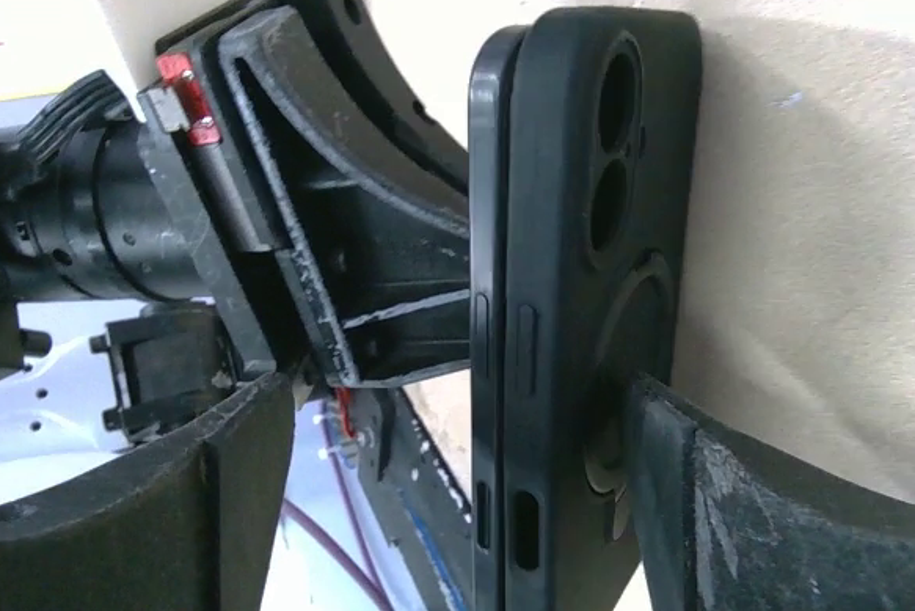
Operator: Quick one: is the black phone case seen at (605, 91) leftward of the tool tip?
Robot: nope
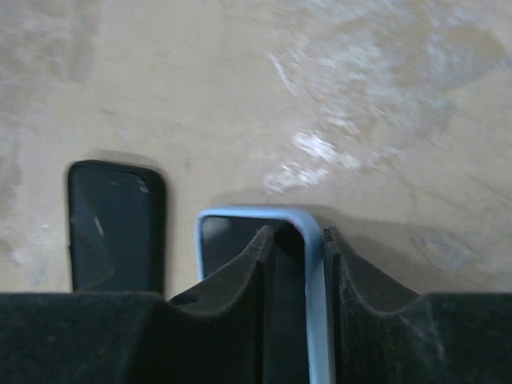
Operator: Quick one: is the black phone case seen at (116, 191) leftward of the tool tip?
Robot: yep
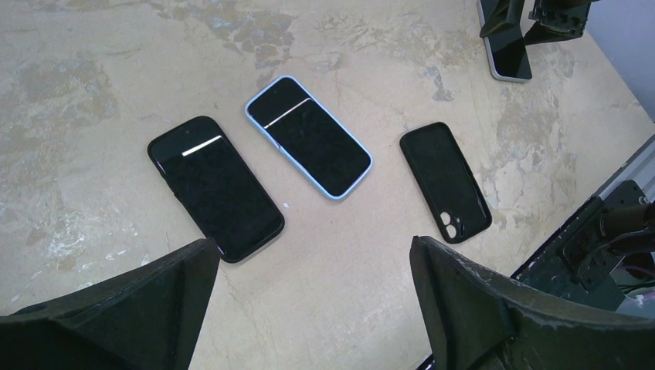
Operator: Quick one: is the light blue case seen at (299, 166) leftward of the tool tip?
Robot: yep
